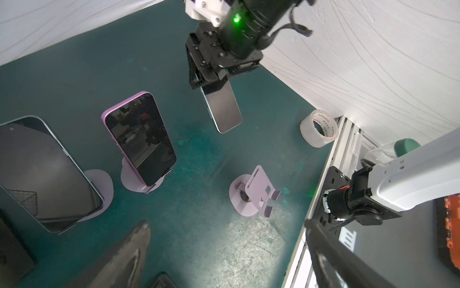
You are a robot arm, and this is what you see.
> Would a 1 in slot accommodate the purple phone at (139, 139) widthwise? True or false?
False
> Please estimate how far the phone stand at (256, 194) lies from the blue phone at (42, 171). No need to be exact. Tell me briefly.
Close to 12 in.
